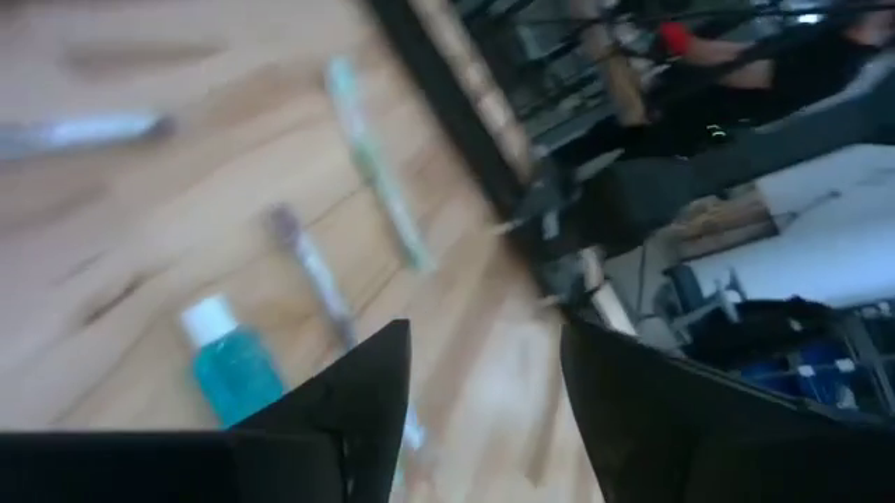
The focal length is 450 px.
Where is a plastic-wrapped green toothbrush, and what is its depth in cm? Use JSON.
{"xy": [371, 162], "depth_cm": 38.3}
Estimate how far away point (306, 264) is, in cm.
30.0
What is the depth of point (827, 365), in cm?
372.2
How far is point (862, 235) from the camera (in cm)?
374.2
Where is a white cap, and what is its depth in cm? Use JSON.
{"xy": [206, 320], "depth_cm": 23.9}
